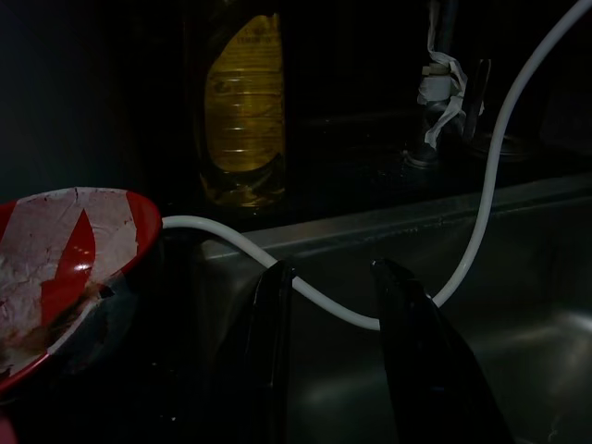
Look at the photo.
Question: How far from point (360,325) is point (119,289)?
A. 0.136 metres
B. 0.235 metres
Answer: B

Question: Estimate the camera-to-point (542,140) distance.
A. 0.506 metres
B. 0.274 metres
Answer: A

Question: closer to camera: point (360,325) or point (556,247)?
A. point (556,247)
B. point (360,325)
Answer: B

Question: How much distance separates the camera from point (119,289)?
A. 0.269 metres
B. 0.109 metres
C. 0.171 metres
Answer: C

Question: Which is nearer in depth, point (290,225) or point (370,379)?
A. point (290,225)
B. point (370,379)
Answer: A

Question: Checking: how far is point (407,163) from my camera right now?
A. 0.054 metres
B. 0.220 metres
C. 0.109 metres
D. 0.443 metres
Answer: D

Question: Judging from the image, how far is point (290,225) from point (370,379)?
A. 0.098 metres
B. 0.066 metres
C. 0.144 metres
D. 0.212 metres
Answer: D

